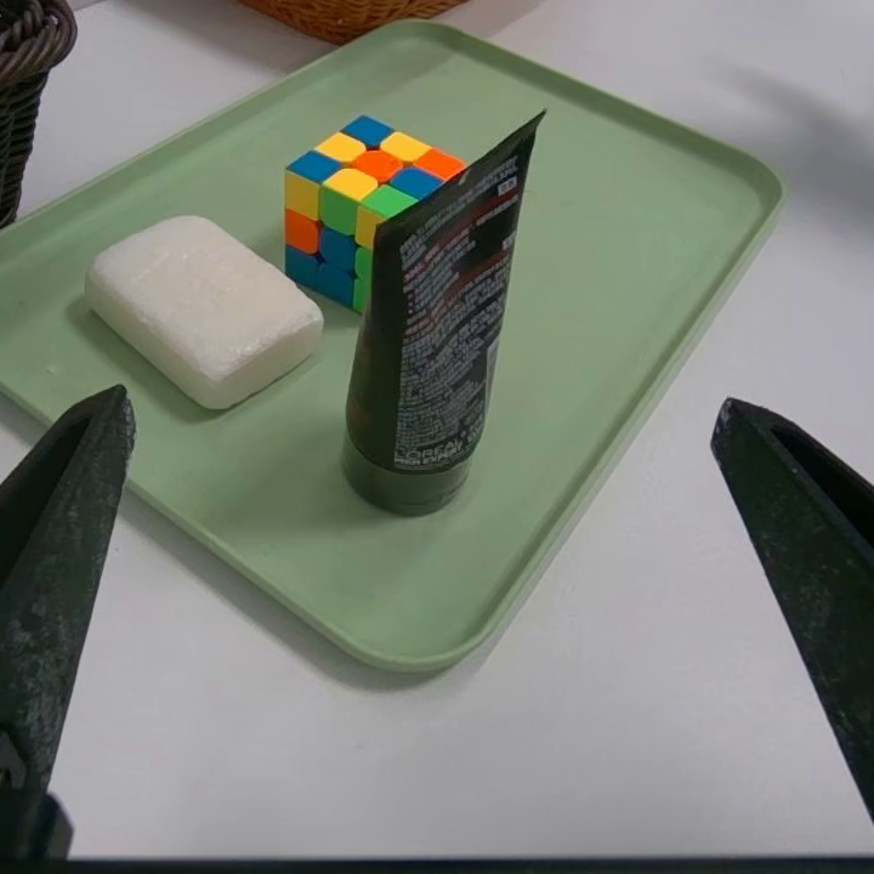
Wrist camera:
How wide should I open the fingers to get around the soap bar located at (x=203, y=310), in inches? Close to 3.4 in.
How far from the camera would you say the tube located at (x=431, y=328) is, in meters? About 0.216 m from the camera.
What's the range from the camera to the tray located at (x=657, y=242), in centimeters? About 40.0 cm.
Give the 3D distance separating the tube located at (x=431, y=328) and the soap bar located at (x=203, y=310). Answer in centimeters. About 11.7 cm.
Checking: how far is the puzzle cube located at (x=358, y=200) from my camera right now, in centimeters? That's 30.4 cm.
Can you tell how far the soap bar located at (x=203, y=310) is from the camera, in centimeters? 30.0 cm or so.
